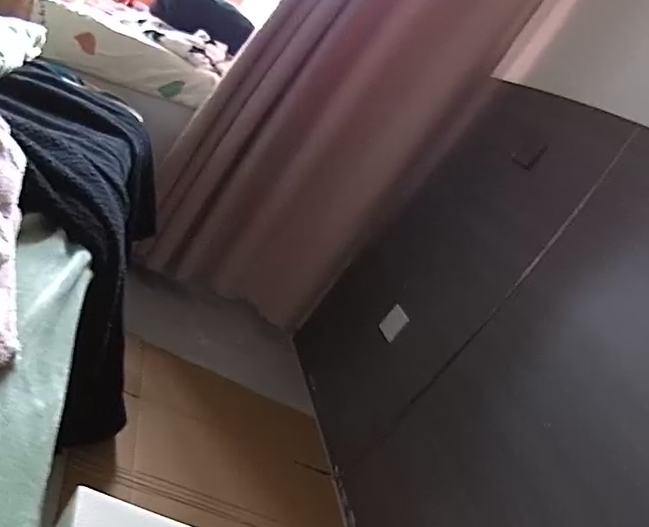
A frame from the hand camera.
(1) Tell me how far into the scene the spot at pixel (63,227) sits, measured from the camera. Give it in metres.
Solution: Approximately 0.5 m.
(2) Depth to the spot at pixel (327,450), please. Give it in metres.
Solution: Approximately 1.4 m.
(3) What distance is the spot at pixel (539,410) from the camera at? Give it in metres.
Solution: Approximately 0.9 m.
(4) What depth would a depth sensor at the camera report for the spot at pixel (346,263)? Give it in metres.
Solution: Approximately 1.8 m.
